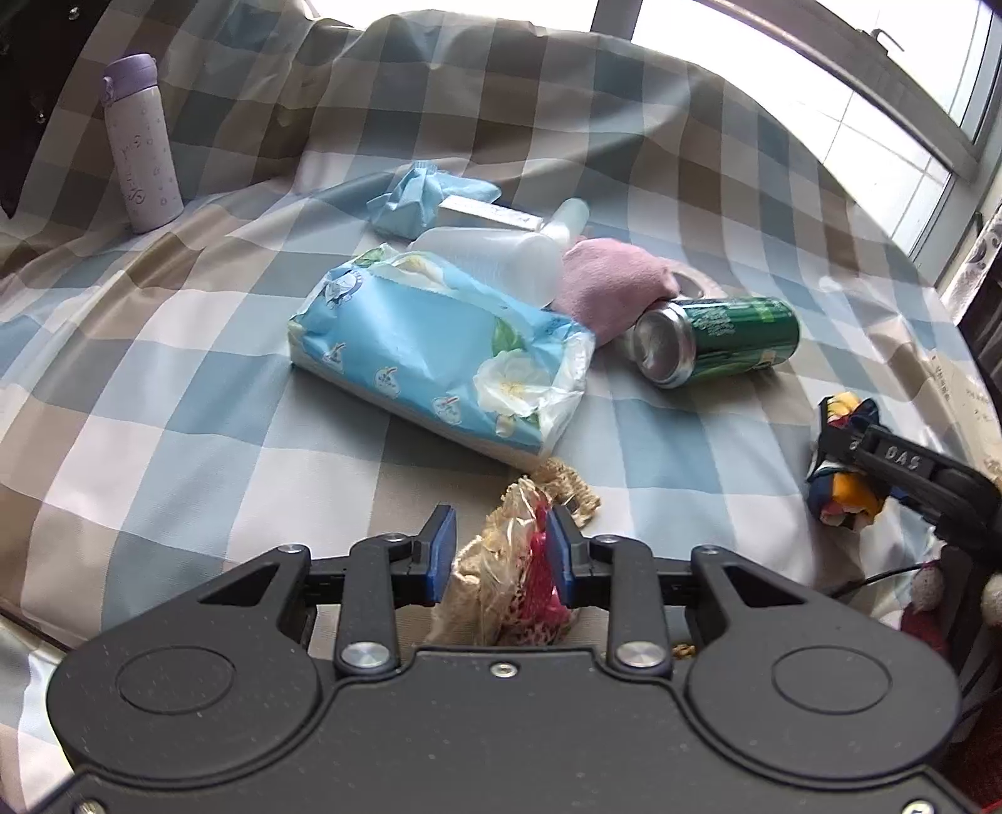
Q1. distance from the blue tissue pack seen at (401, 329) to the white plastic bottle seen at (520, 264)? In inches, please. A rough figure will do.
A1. 3 in

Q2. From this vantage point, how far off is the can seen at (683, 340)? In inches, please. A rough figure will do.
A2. 10 in

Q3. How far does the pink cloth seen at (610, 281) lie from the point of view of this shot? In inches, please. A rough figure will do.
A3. 11 in

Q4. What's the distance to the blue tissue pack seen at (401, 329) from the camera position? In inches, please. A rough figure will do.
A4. 8 in

